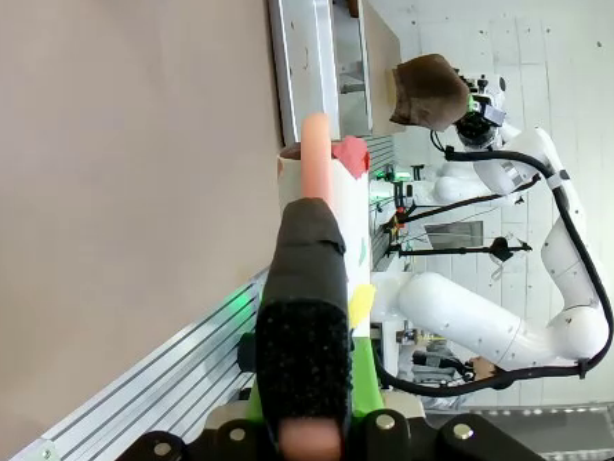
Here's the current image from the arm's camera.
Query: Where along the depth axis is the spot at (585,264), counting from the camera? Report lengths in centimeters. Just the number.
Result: 94.0
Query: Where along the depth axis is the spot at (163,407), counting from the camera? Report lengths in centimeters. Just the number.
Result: 63.6
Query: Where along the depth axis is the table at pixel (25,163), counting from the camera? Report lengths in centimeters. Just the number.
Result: 31.7
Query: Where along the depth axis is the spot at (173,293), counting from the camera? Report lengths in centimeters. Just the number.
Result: 50.1
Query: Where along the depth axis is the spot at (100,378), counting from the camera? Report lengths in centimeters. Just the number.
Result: 38.7
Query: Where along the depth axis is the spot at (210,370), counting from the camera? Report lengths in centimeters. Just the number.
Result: 77.9
